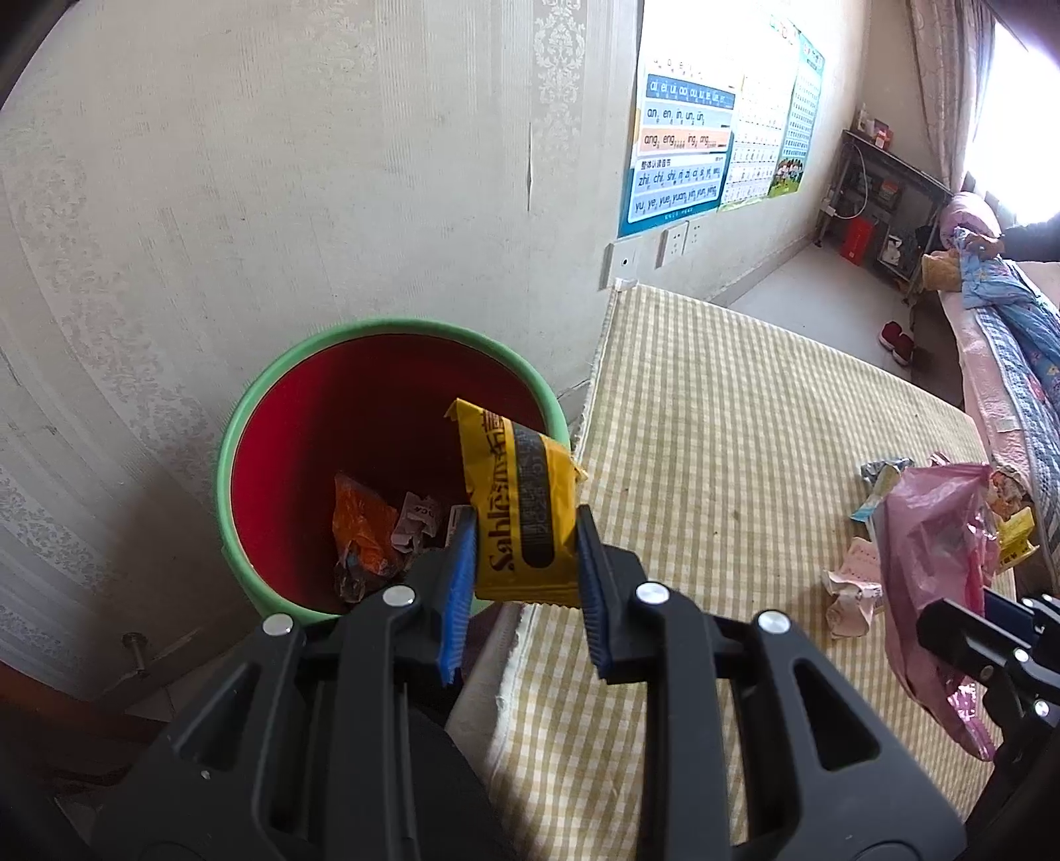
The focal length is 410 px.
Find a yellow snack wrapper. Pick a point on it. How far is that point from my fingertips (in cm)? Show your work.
Where the fingertips would meet: pixel (526, 522), depth: about 13.1 cm
Yellow snack wrapper: pixel (521, 476), depth: about 11.5 cm
Ahead = object depth - fingertip depth = 11.5 - 13.1 = -1.6 cm
Right of the fingertips: about -0.2 cm
Down from the fingertips: about -1.8 cm
Straight-line distance = sqrt(ahead^2 + right^2 + down^2) = sqrt((-1.6)^2 + (-0.2)^2 + (-1.8)^2) = 2.4 cm
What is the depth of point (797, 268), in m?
1.477
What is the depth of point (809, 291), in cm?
134.8
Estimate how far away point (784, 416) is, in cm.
29.8
